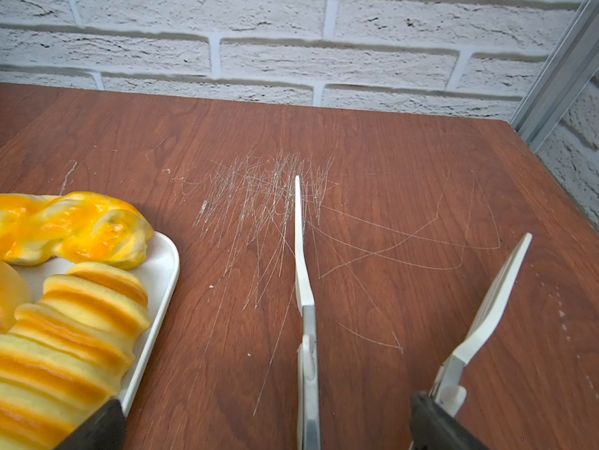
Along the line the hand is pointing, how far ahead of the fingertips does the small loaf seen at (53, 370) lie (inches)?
1.2
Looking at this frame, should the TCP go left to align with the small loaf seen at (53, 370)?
Yes
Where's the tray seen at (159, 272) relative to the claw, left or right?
left
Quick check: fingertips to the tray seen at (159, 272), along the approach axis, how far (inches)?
4.2
